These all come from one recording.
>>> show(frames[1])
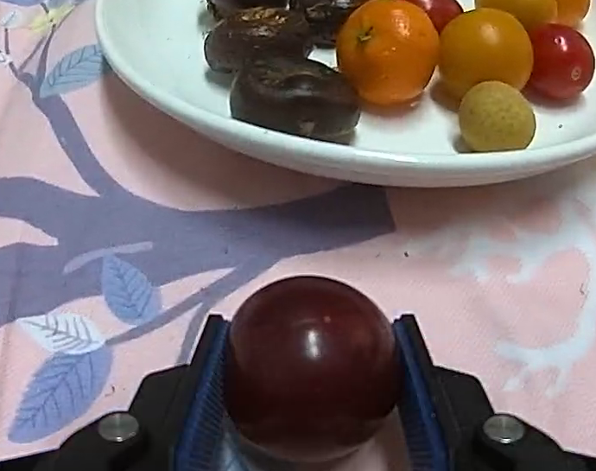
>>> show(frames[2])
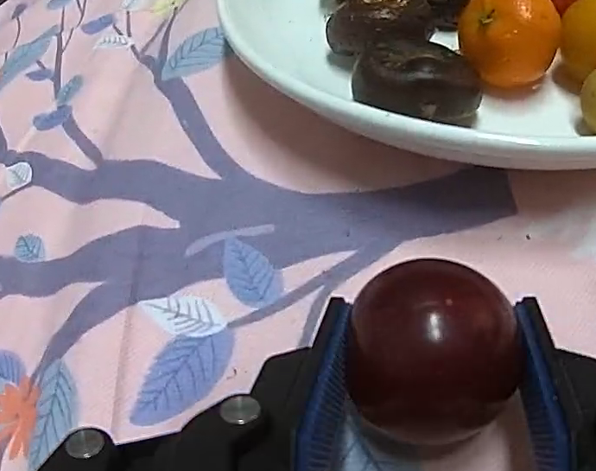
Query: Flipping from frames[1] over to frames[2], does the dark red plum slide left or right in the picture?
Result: right
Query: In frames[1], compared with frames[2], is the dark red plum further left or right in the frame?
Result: left
